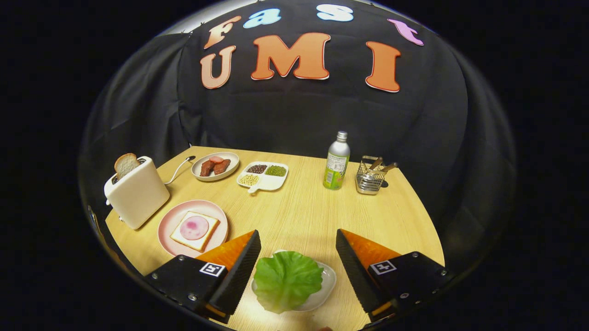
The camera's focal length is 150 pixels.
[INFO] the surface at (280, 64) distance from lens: 51.2 centimeters.
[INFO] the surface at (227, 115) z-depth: 78.0 centimeters.
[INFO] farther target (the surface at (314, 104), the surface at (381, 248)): The surface at (314, 104).
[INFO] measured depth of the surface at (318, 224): 33.9 centimeters.
